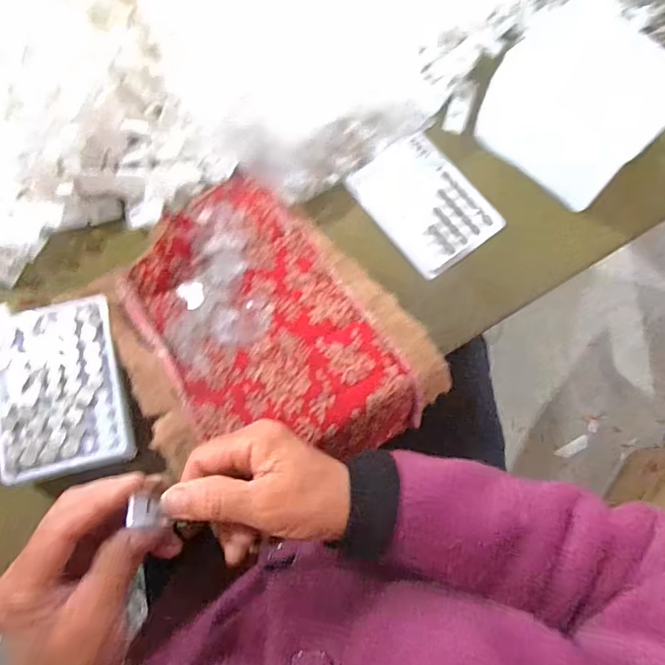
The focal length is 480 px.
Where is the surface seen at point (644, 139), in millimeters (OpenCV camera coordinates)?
(270, -168, 428)

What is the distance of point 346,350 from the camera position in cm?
41.9

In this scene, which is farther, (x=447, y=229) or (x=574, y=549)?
(x=447, y=229)

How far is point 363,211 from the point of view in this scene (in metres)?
0.460

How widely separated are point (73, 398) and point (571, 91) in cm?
50.0

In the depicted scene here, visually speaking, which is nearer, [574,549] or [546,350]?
[574,549]

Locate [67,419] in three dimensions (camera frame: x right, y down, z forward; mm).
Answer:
(-208, 68, 368)

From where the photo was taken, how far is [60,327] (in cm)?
38.6

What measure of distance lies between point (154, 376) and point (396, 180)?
0.943ft

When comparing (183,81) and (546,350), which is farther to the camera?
(546,350)

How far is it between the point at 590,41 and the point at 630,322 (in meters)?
1.007

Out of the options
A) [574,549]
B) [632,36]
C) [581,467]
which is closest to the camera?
[574,549]

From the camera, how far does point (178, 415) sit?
37.8 cm

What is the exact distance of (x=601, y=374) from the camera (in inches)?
47.31

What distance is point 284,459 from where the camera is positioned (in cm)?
29.2

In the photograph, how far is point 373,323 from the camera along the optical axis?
0.420m

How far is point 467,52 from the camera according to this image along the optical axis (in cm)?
50.1

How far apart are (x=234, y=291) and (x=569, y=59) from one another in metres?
0.357

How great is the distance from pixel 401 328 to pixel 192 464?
20.8 centimetres

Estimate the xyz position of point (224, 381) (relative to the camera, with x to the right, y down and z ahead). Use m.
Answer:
(-0.093, 0.042, 0.408)

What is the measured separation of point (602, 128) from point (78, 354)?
493 millimetres

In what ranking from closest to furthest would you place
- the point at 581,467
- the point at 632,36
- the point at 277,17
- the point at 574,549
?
the point at 574,549, the point at 632,36, the point at 277,17, the point at 581,467

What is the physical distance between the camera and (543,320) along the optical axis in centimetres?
118.3
